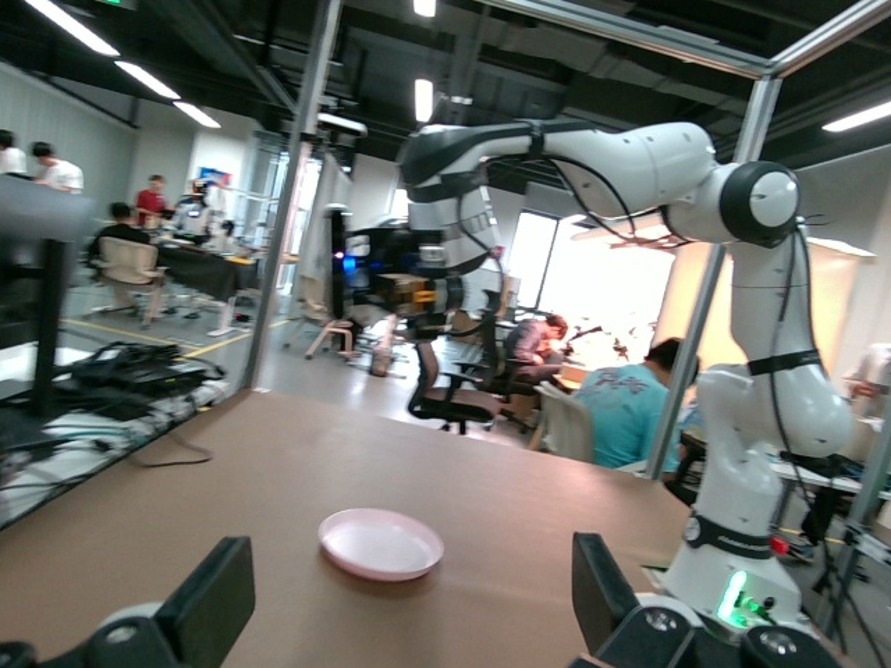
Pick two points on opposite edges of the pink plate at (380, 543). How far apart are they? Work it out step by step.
Real size: about 18.9 cm
Edges: (320, 545), (443, 545)
Size in the image = 443 - 320 = 123 px
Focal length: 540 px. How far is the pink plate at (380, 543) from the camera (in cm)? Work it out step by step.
Depth = focal length * real size / size in the image = 540 * 18.9 / 123 = 83.0 cm
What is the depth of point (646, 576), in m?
0.923
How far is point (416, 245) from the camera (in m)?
0.649
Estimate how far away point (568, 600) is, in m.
0.797
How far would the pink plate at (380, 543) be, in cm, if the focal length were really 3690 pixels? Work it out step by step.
Depth = focal length * real size / size in the image = 3690 * 18.9 / 123 = 567.0 cm
